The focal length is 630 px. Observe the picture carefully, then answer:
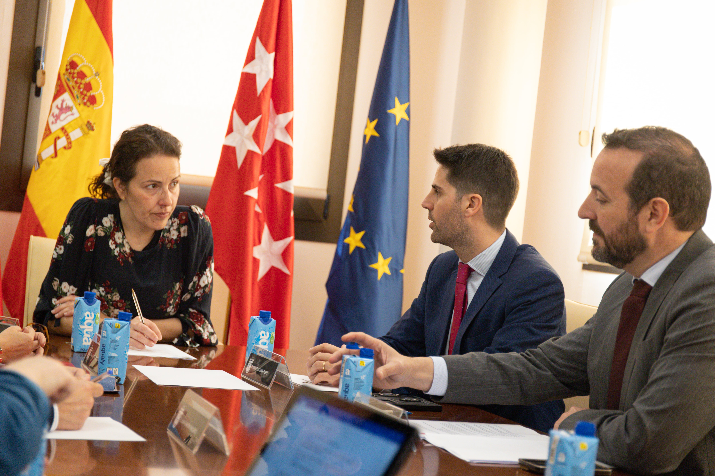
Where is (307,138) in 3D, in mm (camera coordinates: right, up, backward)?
(-321, 641, -4047)

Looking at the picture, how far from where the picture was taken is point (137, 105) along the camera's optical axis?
3701mm

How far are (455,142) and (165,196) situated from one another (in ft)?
6.13

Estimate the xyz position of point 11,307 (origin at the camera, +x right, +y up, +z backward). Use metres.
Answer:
(-1.74, -0.35, -3.17)

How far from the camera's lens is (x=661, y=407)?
49.3 inches

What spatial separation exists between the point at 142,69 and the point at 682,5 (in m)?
3.01

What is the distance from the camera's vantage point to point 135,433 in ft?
3.74

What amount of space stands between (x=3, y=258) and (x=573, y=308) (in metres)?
2.99

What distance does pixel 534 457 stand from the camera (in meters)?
1.26

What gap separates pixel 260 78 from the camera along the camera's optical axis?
3596 millimetres

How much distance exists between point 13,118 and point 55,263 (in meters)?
1.54

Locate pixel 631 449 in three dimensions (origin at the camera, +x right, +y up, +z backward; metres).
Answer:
(0.54, -0.42, -1.25)

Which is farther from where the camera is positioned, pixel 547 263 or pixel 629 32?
pixel 629 32

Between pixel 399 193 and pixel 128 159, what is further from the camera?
pixel 399 193

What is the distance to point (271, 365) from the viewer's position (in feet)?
5.65

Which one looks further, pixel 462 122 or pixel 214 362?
pixel 462 122

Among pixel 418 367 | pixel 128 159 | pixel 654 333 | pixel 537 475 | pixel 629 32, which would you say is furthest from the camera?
pixel 629 32

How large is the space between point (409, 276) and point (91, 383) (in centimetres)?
315

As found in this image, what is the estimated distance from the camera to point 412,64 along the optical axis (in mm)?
4164

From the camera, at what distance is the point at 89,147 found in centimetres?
331

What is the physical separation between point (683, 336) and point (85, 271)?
81.9 inches

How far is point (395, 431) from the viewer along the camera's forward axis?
753mm

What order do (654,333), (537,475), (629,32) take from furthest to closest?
(629,32) > (654,333) > (537,475)
